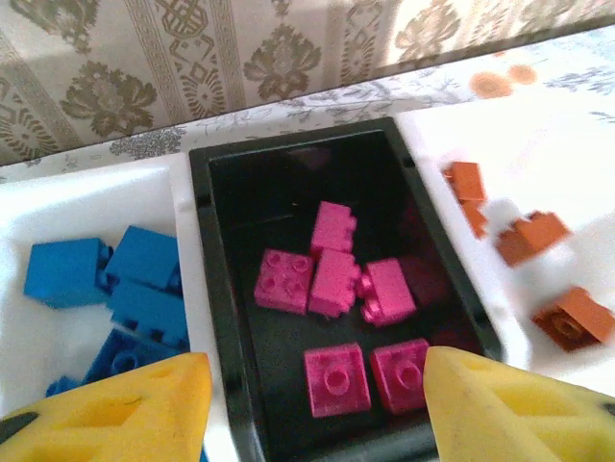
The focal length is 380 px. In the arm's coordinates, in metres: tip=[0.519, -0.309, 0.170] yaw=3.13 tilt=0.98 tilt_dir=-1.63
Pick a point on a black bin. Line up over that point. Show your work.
Black bin: pixel (215, 319)
Spot straight below the gripper: (301, 414)
Error right in the image: about -0.039 m
Error up in the image: about 0.032 m
Image right, in the arm's axes = (cos(yaw), sin(yaw)) = (cos(3.13), sin(3.13)) = (-1.000, 0.012)
Image up, in the arm's axes = (-sin(yaw), cos(yaw)) = (-0.012, -1.000)
Move = error right * image right + error up * image up = -0.039 * (-1.000, 0.012) + 0.032 * (-0.012, -1.000) = (0.039, -0.032) m
Target = tip + move = (0.519, -0.309) + (0.039, -0.032) = (0.558, -0.341) m
Length of the move = sqrt(0.039^2 + (-0.032)^2) = 0.050 m
Lined up to begin with (within 0.02 m)? 0.050 >= 0.02, so no
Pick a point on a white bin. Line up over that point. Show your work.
White bin: pixel (539, 165)
Spot straight below the gripper: (301, 414)
Error right in the image: about 0.166 m
Error up in the image: about 0.154 m
Image right, in the arm's axes = (cos(yaw), sin(yaw)) = (cos(3.13), sin(3.13)) = (-1.000, 0.012)
Image up, in the arm's axes = (-sin(yaw), cos(yaw)) = (-0.012, -1.000)
Move = error right * image right + error up * image up = 0.166 * (-1.000, 0.012) + 0.154 * (-0.012, -1.000) = (-0.168, -0.152) m
Target = tip + move = (0.519, -0.309) + (-0.168, -0.152) = (0.351, -0.461) m
Length of the move = sqrt((-0.168)^2 + (-0.152)^2) = 0.227 m
Lined up to begin with (within 0.02 m)? 0.227 >= 0.02, so no
